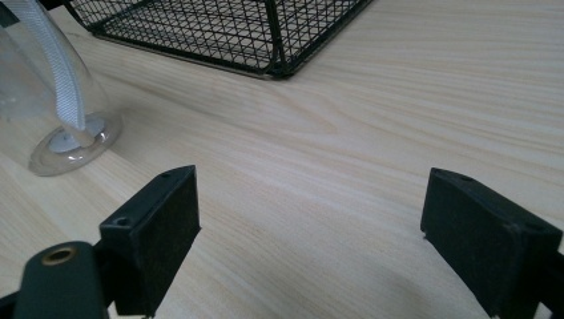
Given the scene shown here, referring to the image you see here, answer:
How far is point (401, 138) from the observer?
6.33 inches

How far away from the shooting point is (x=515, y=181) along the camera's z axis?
130 mm

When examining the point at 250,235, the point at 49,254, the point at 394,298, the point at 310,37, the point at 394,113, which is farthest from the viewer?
the point at 310,37

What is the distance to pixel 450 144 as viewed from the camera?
152 mm

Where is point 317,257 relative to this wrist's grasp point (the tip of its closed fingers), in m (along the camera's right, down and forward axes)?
(0.007, 0.036, 0.012)

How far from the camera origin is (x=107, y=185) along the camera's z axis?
18.0 cm

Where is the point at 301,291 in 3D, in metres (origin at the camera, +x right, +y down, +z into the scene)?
(0.008, 0.053, 0.116)

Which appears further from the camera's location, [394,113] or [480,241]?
[394,113]

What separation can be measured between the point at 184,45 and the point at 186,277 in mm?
249

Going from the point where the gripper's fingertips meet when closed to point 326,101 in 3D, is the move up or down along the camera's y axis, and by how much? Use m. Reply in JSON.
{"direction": "up", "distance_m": 0.045}

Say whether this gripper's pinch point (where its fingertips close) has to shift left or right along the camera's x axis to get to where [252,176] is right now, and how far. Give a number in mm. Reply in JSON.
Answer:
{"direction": "left", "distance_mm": 25}

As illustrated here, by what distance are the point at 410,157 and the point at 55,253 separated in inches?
5.81

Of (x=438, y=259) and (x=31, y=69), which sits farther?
(x=31, y=69)

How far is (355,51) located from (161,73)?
17.5 cm

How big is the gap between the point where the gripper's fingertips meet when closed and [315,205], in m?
0.04

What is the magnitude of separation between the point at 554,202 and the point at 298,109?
13.7 centimetres

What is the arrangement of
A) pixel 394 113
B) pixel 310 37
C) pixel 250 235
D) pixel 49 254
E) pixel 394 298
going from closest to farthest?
pixel 49 254, pixel 394 298, pixel 250 235, pixel 394 113, pixel 310 37

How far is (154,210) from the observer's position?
6.5 centimetres

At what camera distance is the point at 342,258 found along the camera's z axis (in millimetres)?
122

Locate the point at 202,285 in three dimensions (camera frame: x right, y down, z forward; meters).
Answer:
(-0.034, 0.055, 0.125)

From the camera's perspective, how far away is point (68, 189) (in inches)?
7.25

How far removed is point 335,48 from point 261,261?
0.609 ft

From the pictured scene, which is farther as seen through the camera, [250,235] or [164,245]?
[250,235]

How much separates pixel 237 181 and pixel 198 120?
7.0cm

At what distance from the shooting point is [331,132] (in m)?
0.17

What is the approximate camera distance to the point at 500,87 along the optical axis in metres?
0.17

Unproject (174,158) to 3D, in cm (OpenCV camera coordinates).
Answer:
(-6.8, 0.0, 18.5)
